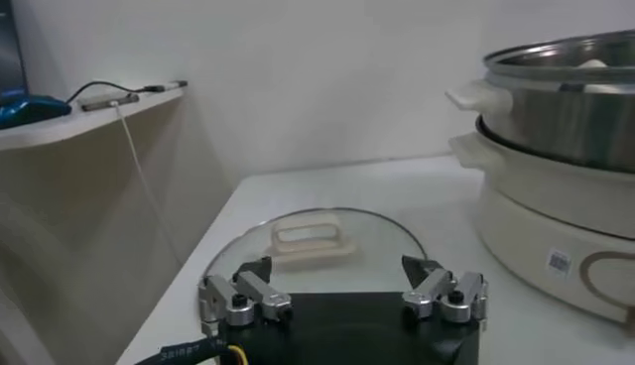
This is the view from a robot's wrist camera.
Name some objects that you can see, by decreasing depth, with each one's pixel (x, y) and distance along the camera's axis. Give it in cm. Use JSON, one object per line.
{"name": "white cable", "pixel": [162, 220], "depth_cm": 82.5}
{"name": "blue computer mouse", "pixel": [29, 109], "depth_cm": 43.7}
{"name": "white wall shelf", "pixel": [78, 122], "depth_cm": 41.8}
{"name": "clear glass lid", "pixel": [316, 250], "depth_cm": 39.7}
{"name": "white electric cooker", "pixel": [568, 230], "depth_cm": 27.8}
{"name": "stainless steel steamer pot", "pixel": [570, 100], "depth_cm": 24.1}

